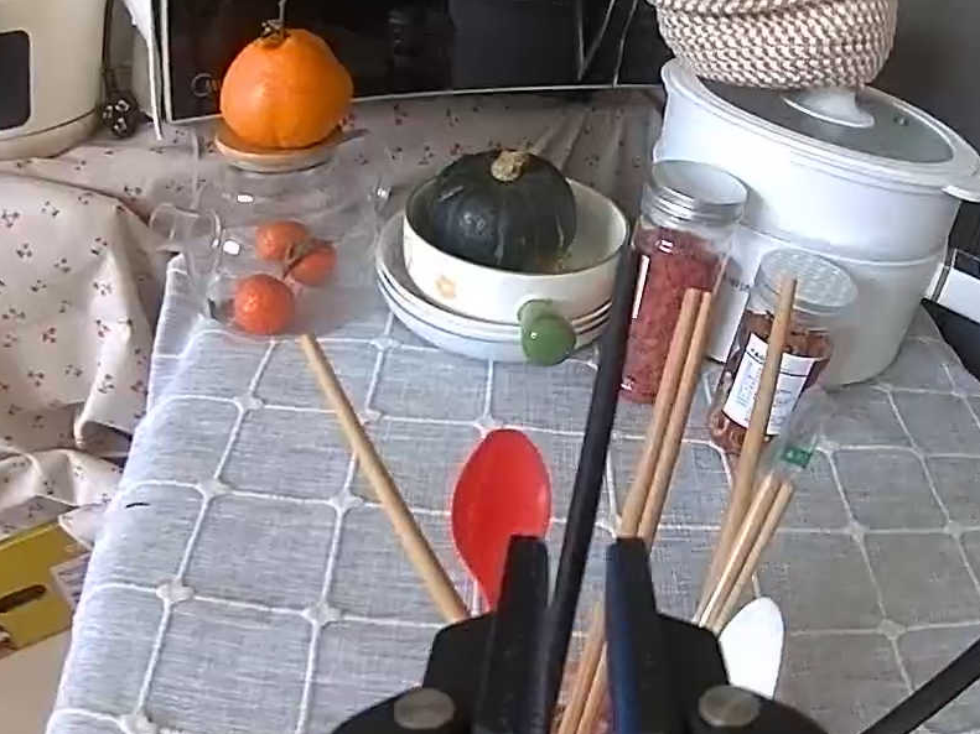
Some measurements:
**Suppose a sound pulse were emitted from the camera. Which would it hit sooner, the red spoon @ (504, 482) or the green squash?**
The red spoon

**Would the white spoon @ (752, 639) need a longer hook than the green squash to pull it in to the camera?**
No

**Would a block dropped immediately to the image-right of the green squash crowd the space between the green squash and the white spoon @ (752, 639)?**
Yes

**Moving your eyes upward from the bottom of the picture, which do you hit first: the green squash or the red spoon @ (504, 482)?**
The red spoon

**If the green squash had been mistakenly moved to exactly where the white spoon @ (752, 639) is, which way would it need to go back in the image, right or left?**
Left

